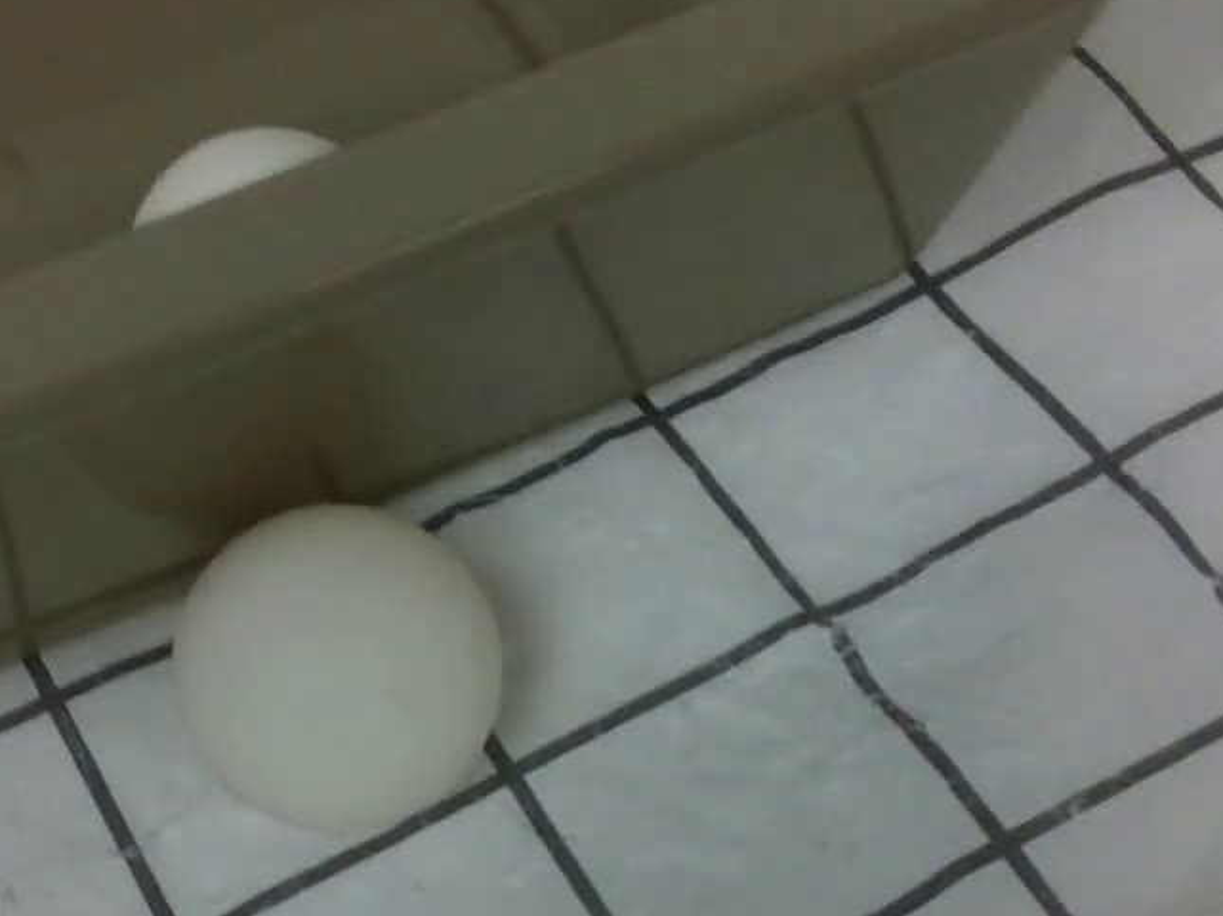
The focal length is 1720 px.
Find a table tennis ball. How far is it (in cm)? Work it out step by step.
Position in the image: (338, 642)
Endpoints: (264, 524), (415, 809)
Apparent size = √((415 − 264)² + (809 − 524)²) = 323 px
True size ≈ 3.8 cm
Distance from the camera = focal length × true size / apparent size = 1720 × 3.8 / 323 = 20.2 cm
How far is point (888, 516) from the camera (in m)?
0.24
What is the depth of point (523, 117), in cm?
14.8
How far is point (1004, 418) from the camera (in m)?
0.24
